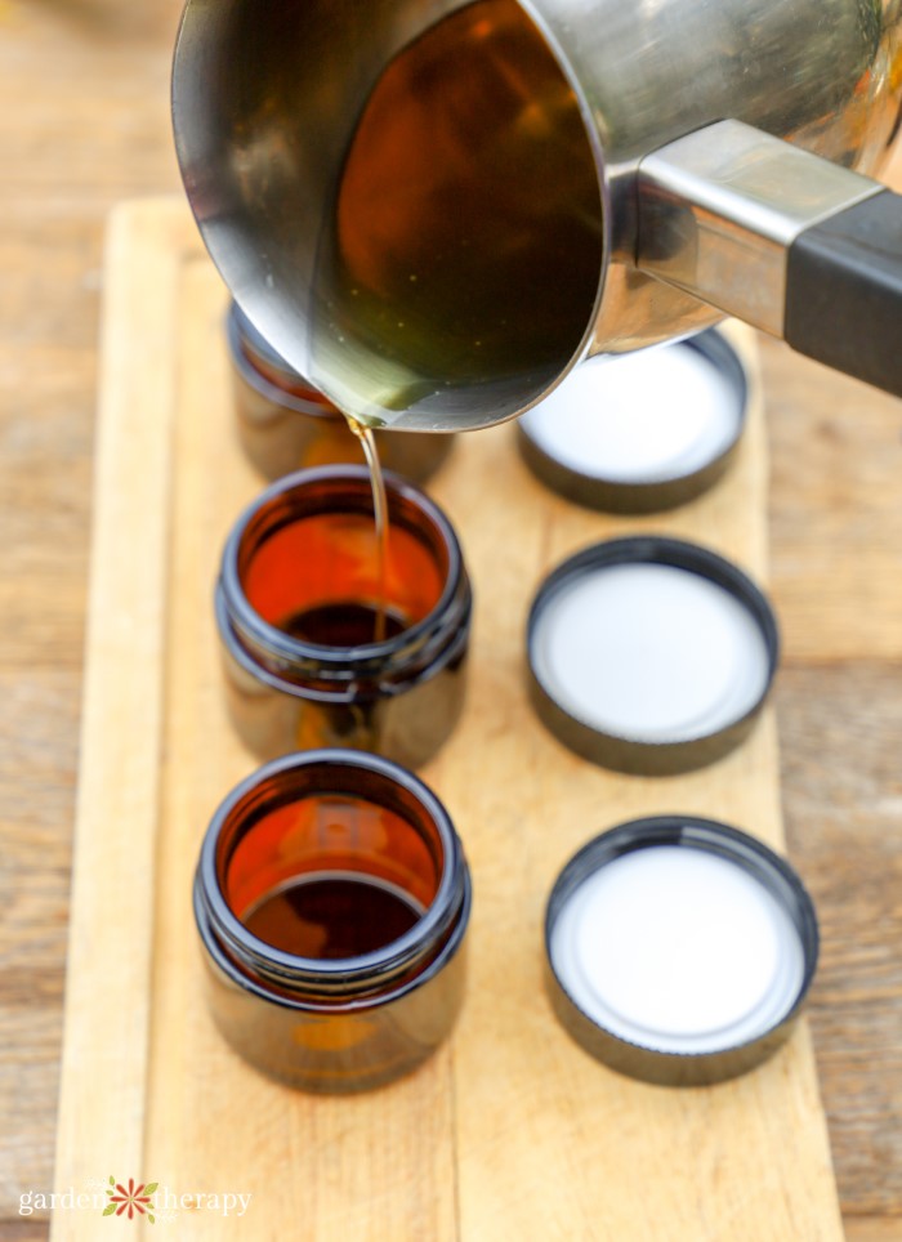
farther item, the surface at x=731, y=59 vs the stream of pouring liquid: The stream of pouring liquid
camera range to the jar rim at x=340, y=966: 53.7 centimetres
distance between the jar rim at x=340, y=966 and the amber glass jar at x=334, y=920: 5.5 centimetres
